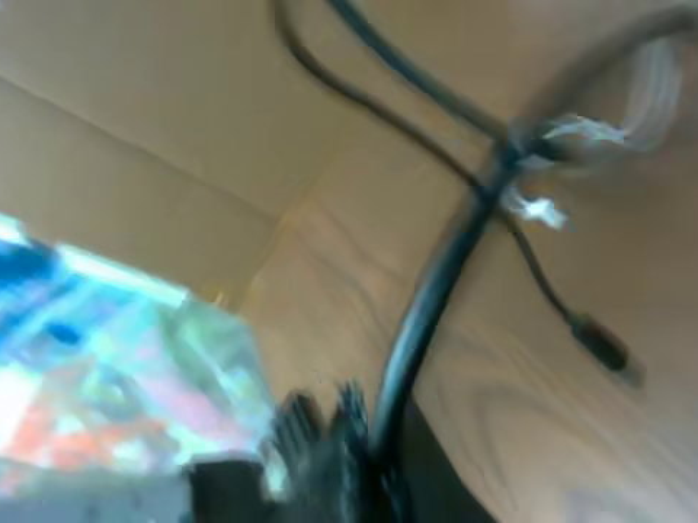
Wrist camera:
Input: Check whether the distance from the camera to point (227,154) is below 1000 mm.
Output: Yes.
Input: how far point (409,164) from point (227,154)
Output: 353 mm.
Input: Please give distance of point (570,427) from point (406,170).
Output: 403 mm.
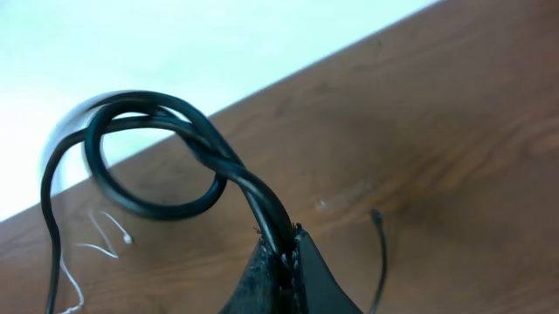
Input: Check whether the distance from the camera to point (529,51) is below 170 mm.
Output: No.
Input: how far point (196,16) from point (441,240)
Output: 493 mm.
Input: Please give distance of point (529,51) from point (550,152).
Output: 176 mm.
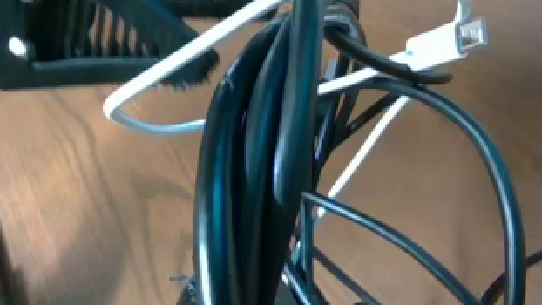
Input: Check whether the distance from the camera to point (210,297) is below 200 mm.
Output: Yes.
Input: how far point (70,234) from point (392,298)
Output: 337 mm.
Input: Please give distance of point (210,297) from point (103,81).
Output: 137 mm.
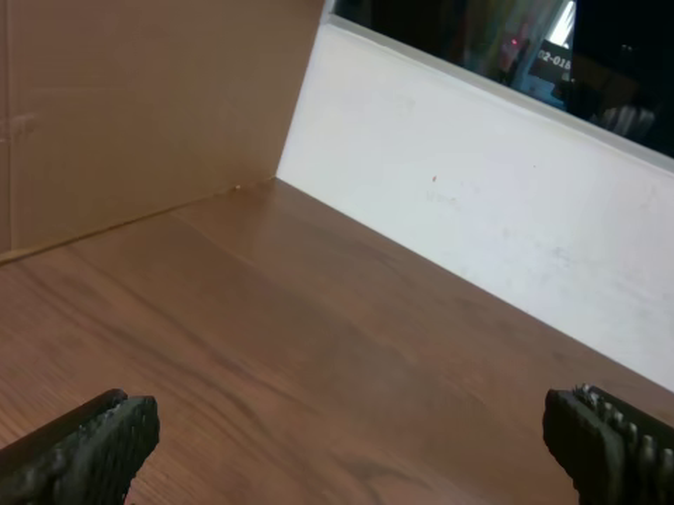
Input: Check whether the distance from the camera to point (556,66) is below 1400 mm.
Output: Yes.
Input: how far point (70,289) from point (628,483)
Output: 642 mm.
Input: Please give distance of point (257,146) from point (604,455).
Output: 948 mm.
